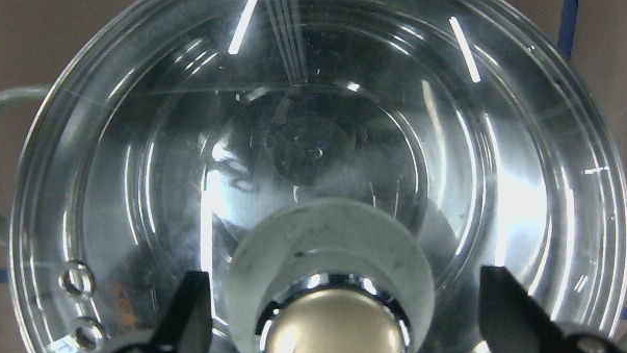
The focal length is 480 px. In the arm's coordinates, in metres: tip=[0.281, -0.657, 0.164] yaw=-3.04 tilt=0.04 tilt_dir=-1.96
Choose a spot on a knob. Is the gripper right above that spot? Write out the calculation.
Knob: at (331, 320)
Going straight down, the gripper lands at: (342, 283)
Offset right in the image ≈ -0.007 m
Offset up in the image ≈ 0.004 m
Image right, in the arm's axes = (cos(yaw), sin(yaw)) = (cos(-3.04), sin(-3.04)) = (-0.995, -0.101)
Image up, in the arm's axes = (-sin(yaw), cos(yaw)) = (0.101, -0.995)
Move = offset right × image right + offset up × image up = -0.007 × (-0.995, -0.101) + 0.004 × (0.101, -0.995) = (0.007, -0.003) m
Target = tip + move = (0.281, -0.657) + (0.007, -0.003) = (0.288, -0.660) m
Length of the move = √(0.007² + (-0.003)²) = 0.008 m
Lined up (within 0.02 m)? 0.008 < 0.02, so yes
